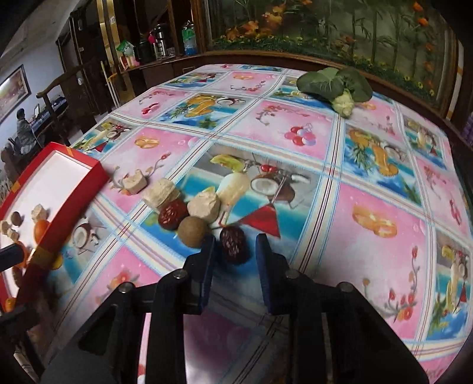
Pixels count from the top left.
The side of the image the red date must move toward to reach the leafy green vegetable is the right.
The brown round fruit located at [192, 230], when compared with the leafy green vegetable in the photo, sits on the left.
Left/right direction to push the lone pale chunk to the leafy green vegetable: right.
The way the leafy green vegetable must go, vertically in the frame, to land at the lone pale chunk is down.
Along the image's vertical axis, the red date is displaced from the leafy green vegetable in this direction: down.
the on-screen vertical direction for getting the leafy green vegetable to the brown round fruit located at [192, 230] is down
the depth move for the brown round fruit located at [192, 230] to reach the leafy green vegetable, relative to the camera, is farther
